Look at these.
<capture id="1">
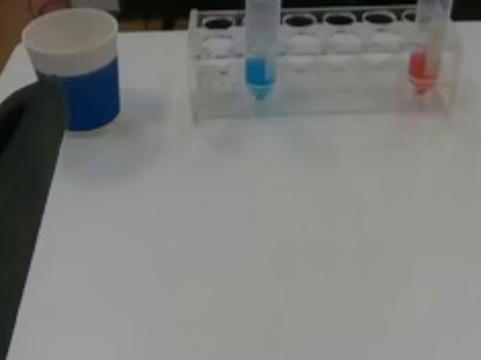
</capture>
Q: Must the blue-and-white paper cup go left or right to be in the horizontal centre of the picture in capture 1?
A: right
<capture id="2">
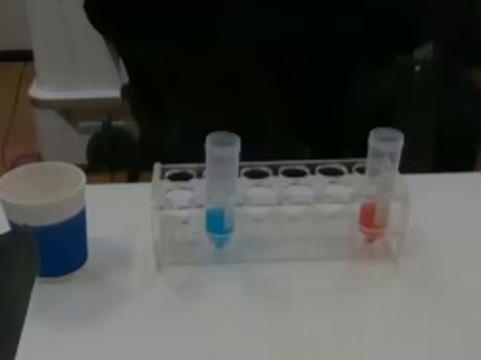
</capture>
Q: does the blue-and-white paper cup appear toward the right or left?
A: left
